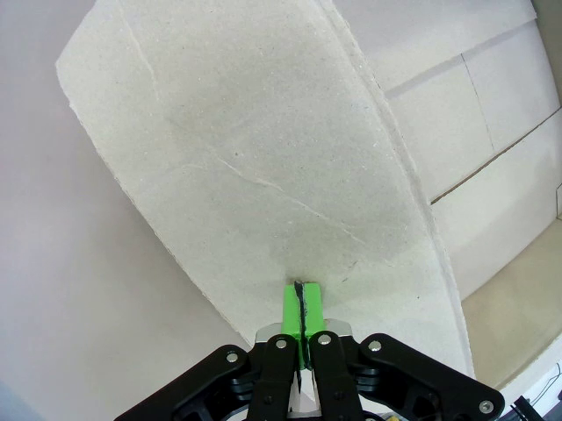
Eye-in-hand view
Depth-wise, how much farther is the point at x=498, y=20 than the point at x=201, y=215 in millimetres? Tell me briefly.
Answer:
Roughly 56 mm.
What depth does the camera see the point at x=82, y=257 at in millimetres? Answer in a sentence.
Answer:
It's 208 mm away.
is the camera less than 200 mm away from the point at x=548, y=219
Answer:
no
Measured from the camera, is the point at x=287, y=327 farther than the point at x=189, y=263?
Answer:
no
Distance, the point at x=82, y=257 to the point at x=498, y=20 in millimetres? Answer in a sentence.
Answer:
My estimate is 393 mm.
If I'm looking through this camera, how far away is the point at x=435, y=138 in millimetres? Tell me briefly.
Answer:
Approximately 216 mm.
